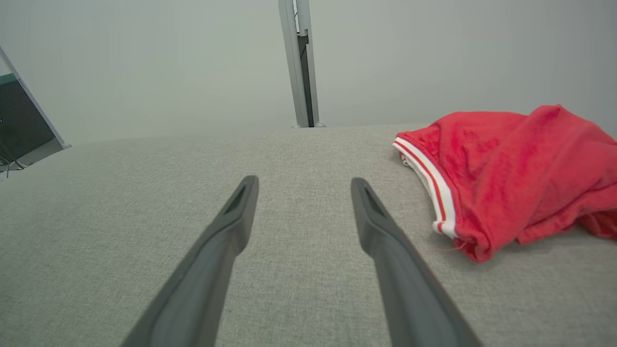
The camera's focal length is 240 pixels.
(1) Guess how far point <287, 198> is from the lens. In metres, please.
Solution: roughly 0.255 metres
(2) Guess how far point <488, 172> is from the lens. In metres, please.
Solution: roughly 0.181 metres
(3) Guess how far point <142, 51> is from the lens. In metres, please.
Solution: roughly 0.676 metres
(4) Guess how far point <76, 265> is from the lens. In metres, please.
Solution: roughly 0.213 metres
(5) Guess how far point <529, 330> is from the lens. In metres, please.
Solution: roughly 0.136 metres
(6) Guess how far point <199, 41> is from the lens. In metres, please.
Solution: roughly 0.645 metres
